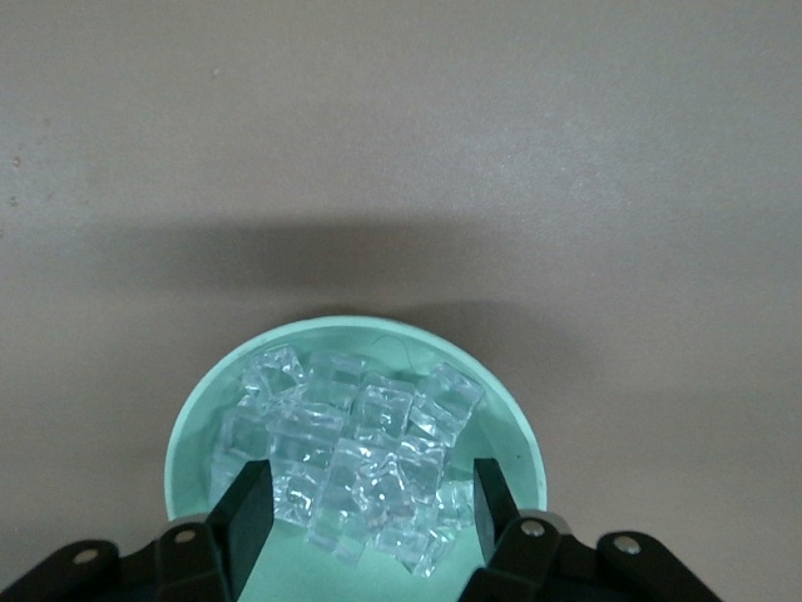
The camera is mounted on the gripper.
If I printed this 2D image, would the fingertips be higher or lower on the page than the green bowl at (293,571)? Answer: higher
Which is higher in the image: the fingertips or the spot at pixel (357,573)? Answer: the fingertips
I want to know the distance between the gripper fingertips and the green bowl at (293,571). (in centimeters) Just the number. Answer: 7.2
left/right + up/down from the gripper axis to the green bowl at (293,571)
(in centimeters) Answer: left 3.5; down 5.5
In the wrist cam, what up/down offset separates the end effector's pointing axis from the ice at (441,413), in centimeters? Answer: up 1.2
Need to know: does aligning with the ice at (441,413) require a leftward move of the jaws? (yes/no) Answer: no
